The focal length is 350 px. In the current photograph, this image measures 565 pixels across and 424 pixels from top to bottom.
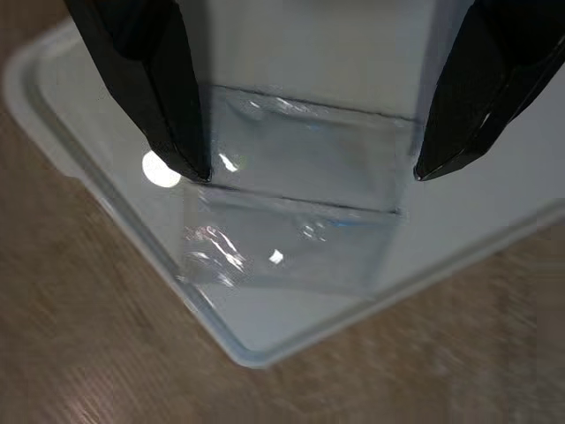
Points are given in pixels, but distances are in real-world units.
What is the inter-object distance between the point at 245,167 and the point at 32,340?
0.12 meters

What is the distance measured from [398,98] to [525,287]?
0.13m

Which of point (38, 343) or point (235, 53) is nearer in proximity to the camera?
point (235, 53)

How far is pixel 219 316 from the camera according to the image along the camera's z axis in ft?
0.49

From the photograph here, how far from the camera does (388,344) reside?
175 mm

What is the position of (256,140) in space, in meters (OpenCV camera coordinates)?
(-0.009, -0.025, 0.112)

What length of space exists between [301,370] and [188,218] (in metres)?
0.10

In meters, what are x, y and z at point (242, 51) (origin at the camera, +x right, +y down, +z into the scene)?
(-0.012, -0.050, 0.103)

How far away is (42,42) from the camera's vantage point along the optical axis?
0.10m

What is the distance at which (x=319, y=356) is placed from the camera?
6.69 inches

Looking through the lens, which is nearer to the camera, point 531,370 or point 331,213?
point 331,213

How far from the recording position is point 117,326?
145 mm

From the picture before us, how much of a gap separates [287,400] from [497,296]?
119 mm

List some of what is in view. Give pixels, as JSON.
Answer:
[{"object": "clear wrapper", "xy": [296, 221]}]

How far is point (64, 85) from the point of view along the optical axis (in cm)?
10.5

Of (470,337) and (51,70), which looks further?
(470,337)

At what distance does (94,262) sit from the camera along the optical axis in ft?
0.43

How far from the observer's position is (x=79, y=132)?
0.11 metres
